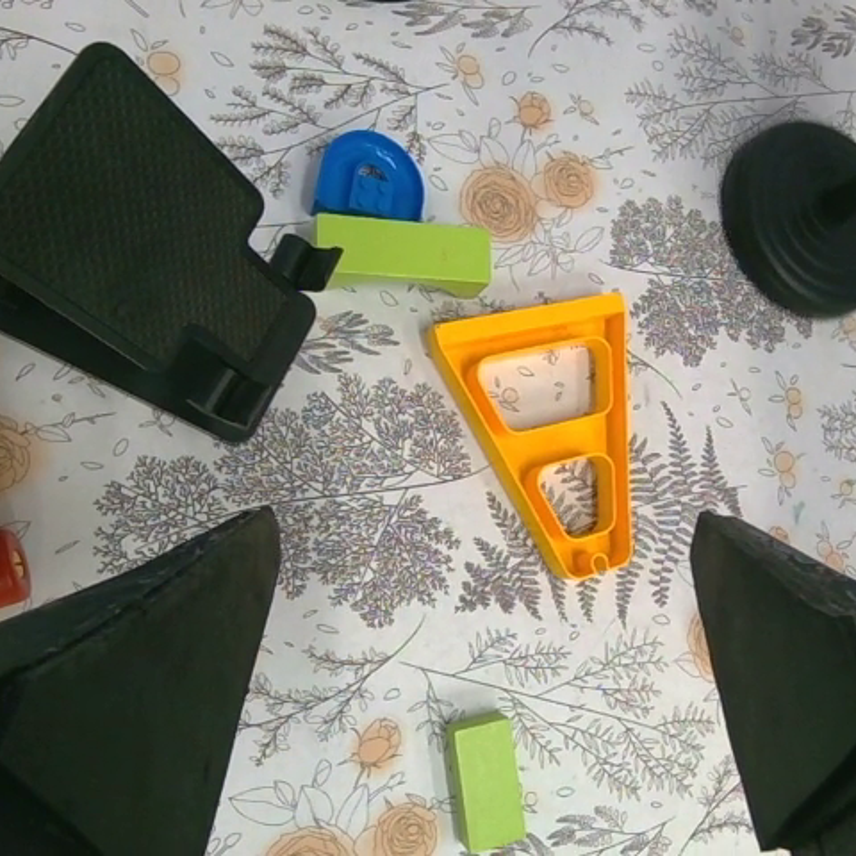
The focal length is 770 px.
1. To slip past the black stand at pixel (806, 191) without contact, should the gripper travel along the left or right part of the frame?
left
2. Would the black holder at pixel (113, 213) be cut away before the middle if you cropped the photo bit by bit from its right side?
no
